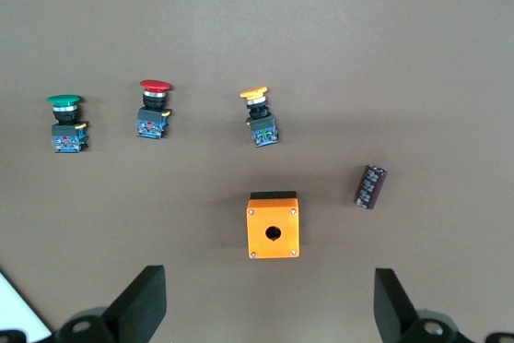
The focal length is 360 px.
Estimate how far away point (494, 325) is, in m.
0.64
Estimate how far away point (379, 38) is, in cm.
50.4
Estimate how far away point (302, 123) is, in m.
0.53
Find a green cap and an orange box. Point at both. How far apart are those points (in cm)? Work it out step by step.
Green cap: pixel (58, 100), depth ~ 48.2 cm
Orange box: pixel (273, 210), depth ~ 49.7 cm
Gap across the image ~ 33.0 cm
Depth gap = 49.7 - 48.2 = 1.5 cm
Total distance = sqrt(gap across the image**2 + depth gap**2) = sqrt(33.0**2 + 1.5**2) = 33.0 cm
